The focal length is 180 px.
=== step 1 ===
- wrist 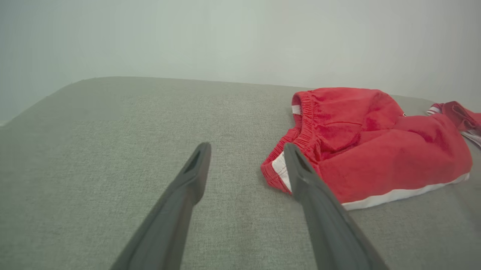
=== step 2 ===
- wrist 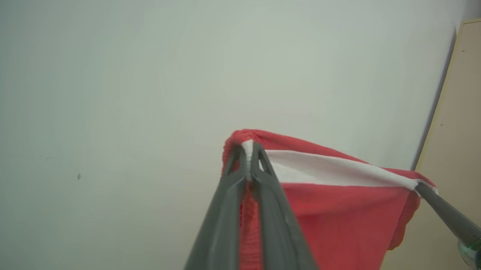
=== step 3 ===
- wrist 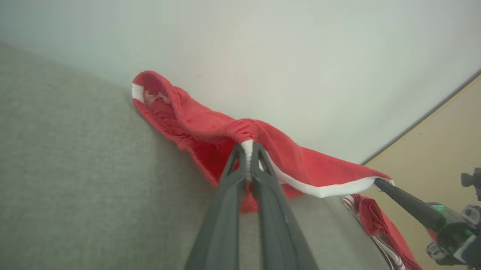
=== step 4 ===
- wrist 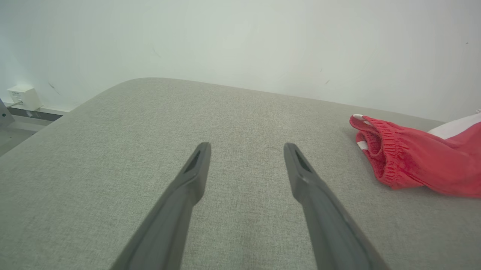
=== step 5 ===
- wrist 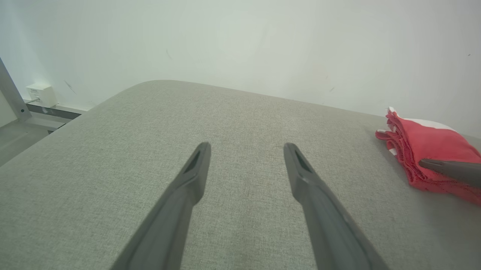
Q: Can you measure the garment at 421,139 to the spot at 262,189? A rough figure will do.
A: 247 mm.
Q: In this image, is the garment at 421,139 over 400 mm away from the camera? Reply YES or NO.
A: NO.
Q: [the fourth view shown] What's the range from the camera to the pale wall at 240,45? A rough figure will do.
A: 563 mm.
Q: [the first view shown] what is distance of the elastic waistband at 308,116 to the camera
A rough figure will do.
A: 255 mm.
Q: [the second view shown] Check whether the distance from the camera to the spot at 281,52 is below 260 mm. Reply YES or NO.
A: NO.
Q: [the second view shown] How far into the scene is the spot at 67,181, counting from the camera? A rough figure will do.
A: 234 mm.
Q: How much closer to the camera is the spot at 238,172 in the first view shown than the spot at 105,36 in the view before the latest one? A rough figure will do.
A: 367 mm.
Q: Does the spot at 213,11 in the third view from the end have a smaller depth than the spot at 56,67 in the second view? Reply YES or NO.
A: NO.
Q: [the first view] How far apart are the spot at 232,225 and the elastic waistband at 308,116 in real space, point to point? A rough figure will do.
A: 172 mm.
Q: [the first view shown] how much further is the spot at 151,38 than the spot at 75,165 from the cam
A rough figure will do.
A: 332 mm.
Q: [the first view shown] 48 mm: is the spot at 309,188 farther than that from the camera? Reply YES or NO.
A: YES.
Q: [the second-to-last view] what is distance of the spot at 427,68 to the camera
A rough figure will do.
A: 545 mm.
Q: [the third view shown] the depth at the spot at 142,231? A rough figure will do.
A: 107 mm.
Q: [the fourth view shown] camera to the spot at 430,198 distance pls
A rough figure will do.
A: 216 mm.
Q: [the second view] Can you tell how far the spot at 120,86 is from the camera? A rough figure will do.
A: 253 mm.
